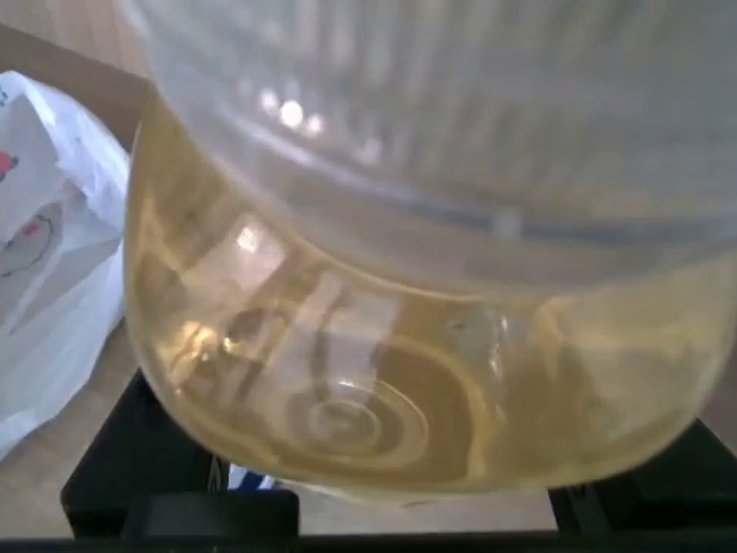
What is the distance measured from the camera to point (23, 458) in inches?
12.60

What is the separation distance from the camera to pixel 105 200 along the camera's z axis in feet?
1.388

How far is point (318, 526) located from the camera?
32.3 centimetres

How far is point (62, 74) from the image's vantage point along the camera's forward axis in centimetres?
57.0

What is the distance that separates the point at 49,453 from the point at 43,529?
0.047m

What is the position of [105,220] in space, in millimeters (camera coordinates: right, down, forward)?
(-240, -51, 438)

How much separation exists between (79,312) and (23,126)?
0.159 meters

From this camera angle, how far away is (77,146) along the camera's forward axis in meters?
0.391

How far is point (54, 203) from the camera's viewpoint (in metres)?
0.428

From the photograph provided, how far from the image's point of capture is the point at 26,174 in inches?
15.90

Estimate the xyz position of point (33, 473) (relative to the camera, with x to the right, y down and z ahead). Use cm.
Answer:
(-22.4, 13.2, 31.6)

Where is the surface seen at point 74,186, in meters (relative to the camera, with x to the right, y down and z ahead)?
(-0.268, -0.082, 0.435)

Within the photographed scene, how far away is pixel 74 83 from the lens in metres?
0.565

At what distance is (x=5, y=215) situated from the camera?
0.400 metres

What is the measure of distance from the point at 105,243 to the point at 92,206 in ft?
0.126

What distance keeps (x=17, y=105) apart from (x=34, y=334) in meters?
0.179

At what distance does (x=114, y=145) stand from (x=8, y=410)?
8.40 inches

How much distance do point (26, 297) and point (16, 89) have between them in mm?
163
